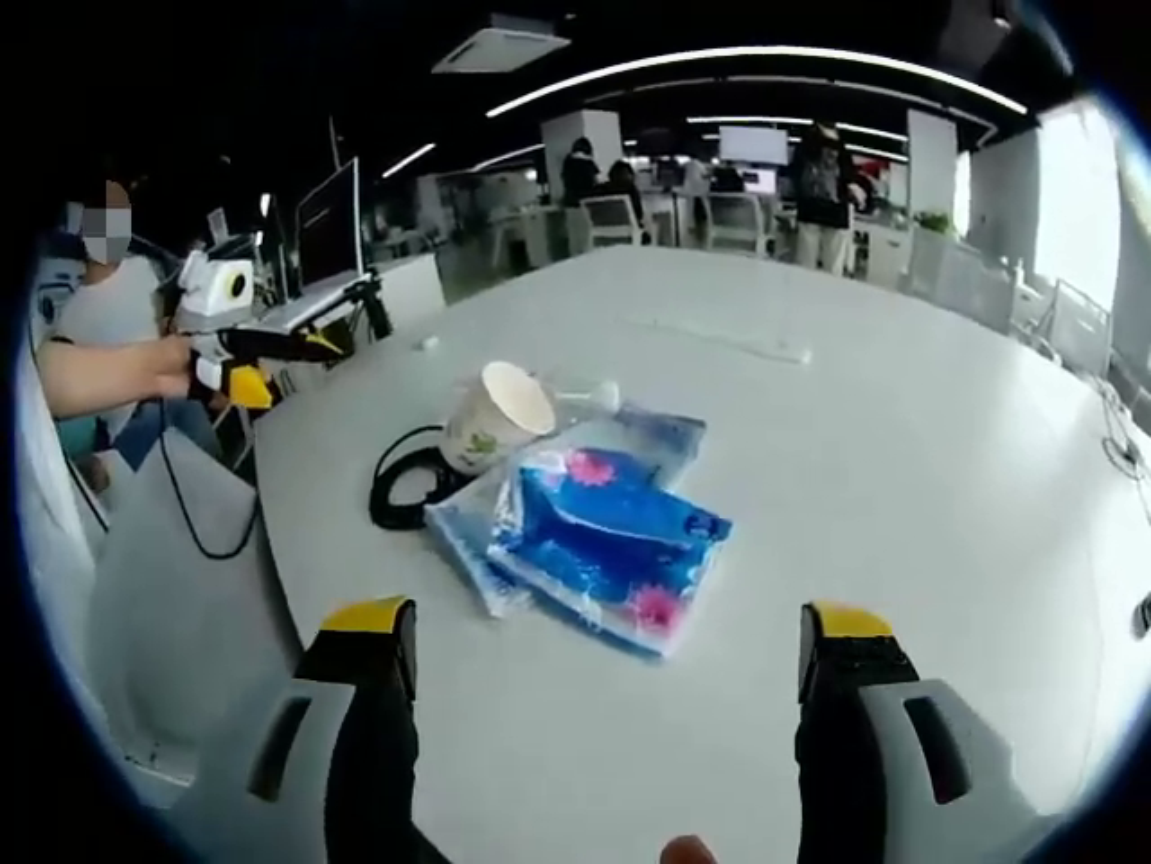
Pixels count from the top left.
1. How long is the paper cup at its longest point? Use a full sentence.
The longest measurement of the paper cup is around 0.10 m.
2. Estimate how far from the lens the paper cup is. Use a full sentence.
The z-distance from the camera to the paper cup is 0.26 m.
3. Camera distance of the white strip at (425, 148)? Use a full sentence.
The camera's distance to the white strip at (425, 148) comes out to 3.54 m.
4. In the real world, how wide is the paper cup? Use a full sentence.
Width-wise, the paper cup comes in at 0.06 m.
